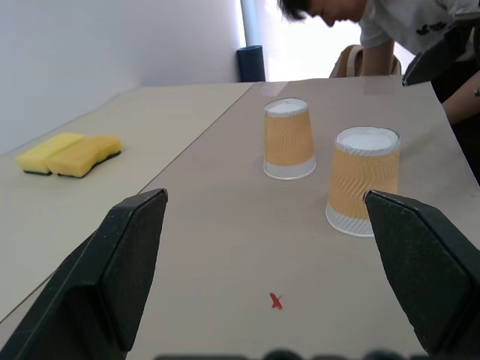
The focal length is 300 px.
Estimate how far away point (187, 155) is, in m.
0.461
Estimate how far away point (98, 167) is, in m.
0.467
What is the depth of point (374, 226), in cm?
9.9
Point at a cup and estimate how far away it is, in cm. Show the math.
Pixel: (365, 164)
Edges: (356, 235), (372, 127)
Span in the image = √((372 - 356)² + (235 - 127)²) = 109 px
True span ≈ 10.0 cm
Distance from the camera = focal length · true span / span in the image = 300 · 10.0 / 109 = 27.5 cm
